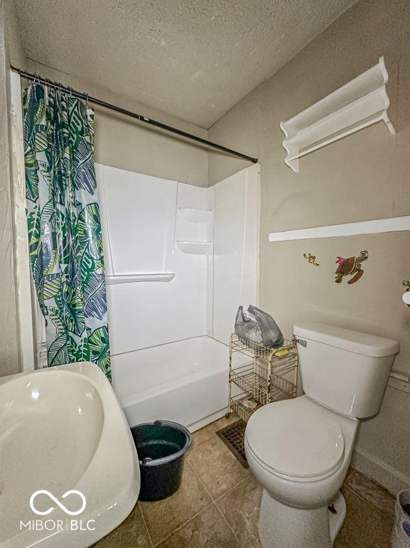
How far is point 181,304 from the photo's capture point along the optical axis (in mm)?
2363

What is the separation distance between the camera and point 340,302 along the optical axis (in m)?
1.39

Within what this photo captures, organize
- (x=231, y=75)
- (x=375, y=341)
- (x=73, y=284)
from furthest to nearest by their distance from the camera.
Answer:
(x=231, y=75), (x=73, y=284), (x=375, y=341)

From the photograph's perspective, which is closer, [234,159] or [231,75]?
[231,75]

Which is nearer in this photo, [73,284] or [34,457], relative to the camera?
[34,457]

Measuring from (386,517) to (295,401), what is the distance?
0.62m

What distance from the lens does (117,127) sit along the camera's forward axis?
200 cm

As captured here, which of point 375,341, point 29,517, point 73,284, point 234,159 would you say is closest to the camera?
point 29,517

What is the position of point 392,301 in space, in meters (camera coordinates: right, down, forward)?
(0.94, 0.14, 1.20)

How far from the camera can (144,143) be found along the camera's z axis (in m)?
2.13

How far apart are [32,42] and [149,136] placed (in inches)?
35.5

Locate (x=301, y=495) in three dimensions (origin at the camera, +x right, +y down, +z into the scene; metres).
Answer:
(0.35, 0.80, 0.85)

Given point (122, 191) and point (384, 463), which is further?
point (122, 191)

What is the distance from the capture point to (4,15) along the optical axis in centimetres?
106

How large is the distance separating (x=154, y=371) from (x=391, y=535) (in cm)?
170

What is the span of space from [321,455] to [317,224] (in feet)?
3.93

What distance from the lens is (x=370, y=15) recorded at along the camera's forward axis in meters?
1.23

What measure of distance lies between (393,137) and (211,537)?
6.74 ft

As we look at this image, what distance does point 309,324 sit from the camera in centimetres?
139

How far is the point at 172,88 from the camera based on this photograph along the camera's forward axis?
1907mm

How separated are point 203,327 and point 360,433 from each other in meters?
1.50

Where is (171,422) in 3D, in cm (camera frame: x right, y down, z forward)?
(-19, 86, 137)

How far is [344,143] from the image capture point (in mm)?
1358
